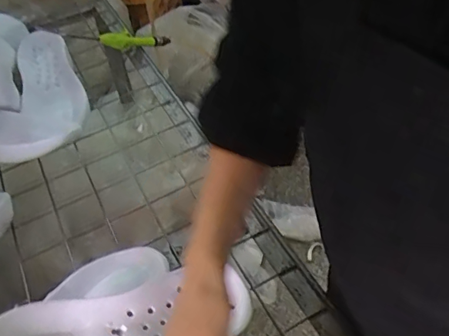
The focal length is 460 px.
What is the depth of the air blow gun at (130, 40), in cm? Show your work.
Endpoints: (101, 43), (166, 36)
True size ≈ 13.6 cm
Size in the image = √((166 - 101)² + (43 - 36)²) = 65 px
Depth = focal length × true size / size in the image = 460 × 13.6 / 65 = 96.2 cm
